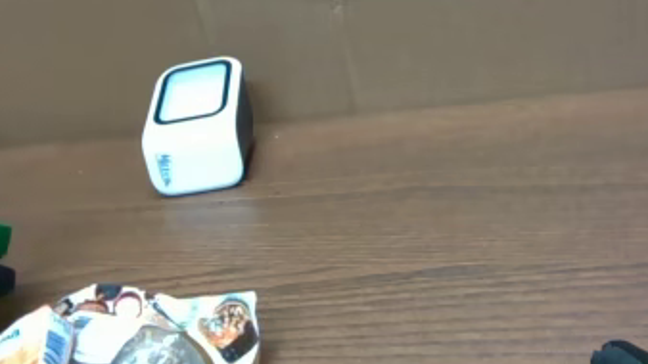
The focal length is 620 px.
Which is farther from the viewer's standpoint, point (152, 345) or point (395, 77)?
point (395, 77)

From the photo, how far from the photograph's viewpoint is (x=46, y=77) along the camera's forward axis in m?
0.739

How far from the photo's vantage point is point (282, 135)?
639 millimetres

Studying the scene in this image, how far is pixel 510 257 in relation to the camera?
39.9 centimetres

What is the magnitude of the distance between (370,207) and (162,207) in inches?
7.69

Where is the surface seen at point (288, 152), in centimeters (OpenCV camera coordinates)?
(-3.5, -2.9, 60.0)

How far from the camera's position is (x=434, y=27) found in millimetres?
583

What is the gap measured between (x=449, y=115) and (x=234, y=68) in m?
0.211

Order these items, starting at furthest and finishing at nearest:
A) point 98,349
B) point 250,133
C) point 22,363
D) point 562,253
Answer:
point 250,133 → point 562,253 → point 98,349 → point 22,363

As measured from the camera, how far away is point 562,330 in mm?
340

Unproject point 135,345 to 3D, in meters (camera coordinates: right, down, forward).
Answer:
(-0.105, 0.091, 0.347)

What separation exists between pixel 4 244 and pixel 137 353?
0.162m

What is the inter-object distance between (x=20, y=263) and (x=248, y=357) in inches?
11.08

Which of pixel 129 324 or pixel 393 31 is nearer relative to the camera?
pixel 129 324

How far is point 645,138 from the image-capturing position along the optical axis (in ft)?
1.595

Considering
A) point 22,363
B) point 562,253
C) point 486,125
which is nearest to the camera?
point 22,363

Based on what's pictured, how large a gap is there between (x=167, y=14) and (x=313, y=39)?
0.163 metres

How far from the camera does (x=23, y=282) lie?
1.625 feet

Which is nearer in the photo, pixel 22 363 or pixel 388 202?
pixel 22 363

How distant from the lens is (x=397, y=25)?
0.591m

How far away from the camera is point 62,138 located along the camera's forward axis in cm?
78.0

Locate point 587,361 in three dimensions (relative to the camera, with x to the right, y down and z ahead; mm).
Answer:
(130, 88, 319)

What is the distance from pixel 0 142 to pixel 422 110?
1.867ft
